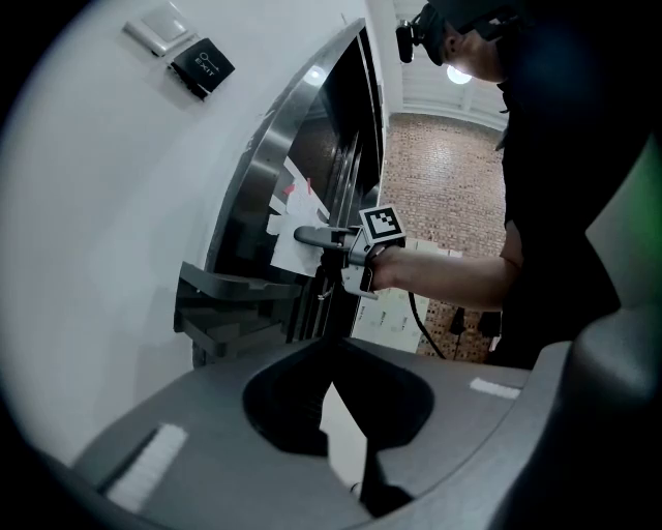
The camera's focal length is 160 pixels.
> Distance of the point at 415,267 from camera < 9 centimetres?
no
> Depth-wise, which is further back, the point at 453,357 or the point at 457,266?
the point at 453,357
> Which is nearer in depth, the point at 407,280 or the point at 303,336?
the point at 407,280
> Give me the depth of the point at 280,245. Round it. Don't use digits.
twenty centimetres
> Find the depth of the point at 275,264. Round it. Don't use digits.
twenty centimetres
> Find the distance between the point at 415,267 and the point at 303,336. Round it. Don't use digits.
twenty-four centimetres
